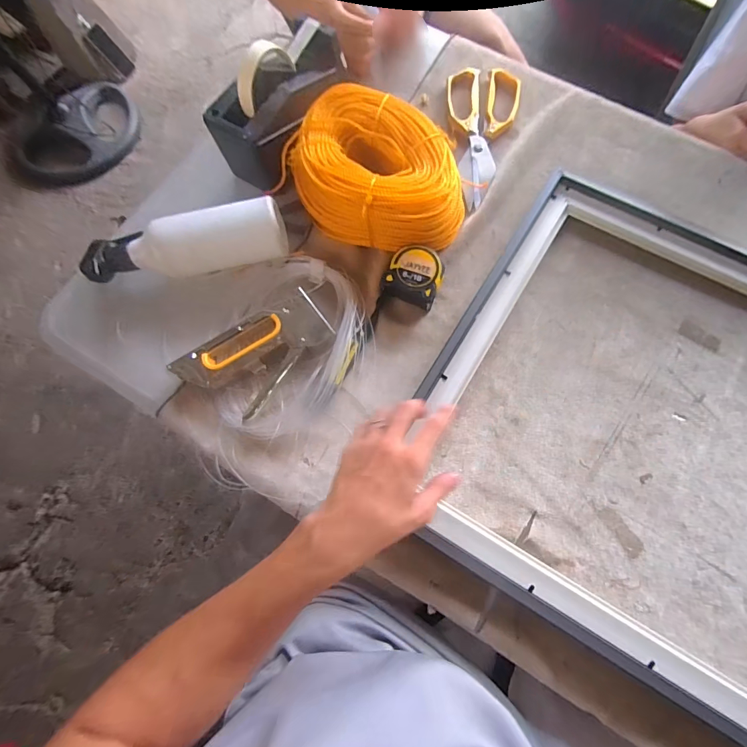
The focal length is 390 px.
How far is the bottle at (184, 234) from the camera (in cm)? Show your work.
Edge pixels: (79, 268), (285, 226)
Physical span ~ 25.4 cm
Apparent span = sqrt((285 - 79)**2 + (268 - 226)**2) = 210 px
Distance = focal length * physical span / apparent span = 390 * 25.4 / 210 = 47.2 cm
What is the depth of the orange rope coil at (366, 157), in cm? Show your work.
Edge pixels: (289, 167), (458, 168)
Physical span ~ 21.2 cm
Apparent span = sqrt((458 - 289)**2 + (168 - 167)**2) = 169 px
Distance = focal length * physical span / apparent span = 390 * 21.2 / 169 = 48.9 cm
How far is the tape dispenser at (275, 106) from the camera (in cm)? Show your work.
Edge pixels: (326, 28), (231, 171)
Physical span ~ 21.8 cm
Apparent span = sqrt((326 - 231)**2 + (171 - 28)**2) = 172 px
Distance = focal length * physical span / apparent span = 390 * 21.8 / 172 = 49.4 cm
